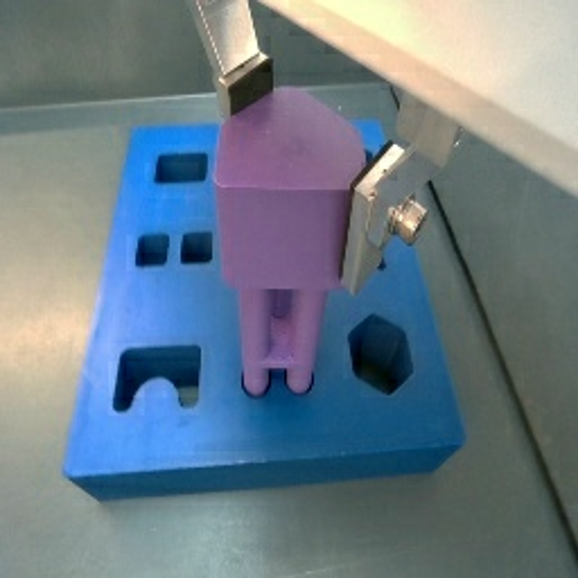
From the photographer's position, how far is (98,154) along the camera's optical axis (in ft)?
1.224

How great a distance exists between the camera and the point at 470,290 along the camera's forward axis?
317 mm

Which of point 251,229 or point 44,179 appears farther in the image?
point 44,179

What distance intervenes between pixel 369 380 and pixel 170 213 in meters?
0.182

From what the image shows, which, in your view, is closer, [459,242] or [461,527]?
[461,527]

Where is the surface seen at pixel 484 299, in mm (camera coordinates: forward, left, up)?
(305, -176, -7)

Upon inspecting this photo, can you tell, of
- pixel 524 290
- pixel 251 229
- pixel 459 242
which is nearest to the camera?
pixel 251 229

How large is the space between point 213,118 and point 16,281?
23.3cm

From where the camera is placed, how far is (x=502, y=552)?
0.225m

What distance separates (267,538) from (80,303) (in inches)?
8.08

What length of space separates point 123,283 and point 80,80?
0.268m

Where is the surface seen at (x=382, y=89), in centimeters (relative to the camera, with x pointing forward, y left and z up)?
(44.9, -12.8, 19.2)

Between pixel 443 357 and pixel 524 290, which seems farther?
pixel 524 290

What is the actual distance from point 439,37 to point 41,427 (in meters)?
0.289

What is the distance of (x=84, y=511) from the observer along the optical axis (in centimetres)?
22.4

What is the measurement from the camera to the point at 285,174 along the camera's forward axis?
4.51 inches

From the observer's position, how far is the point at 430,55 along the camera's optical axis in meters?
0.069

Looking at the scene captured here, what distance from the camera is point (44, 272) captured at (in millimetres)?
303

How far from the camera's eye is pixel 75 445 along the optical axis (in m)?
0.194

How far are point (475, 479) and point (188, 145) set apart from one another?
29.9cm

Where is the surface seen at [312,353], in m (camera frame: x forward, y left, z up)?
(0.188, -0.016, -0.026)

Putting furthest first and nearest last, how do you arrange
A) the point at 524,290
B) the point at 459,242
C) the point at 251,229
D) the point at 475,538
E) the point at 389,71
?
the point at 459,242 > the point at 524,290 > the point at 475,538 > the point at 251,229 > the point at 389,71

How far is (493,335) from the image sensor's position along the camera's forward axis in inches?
11.55
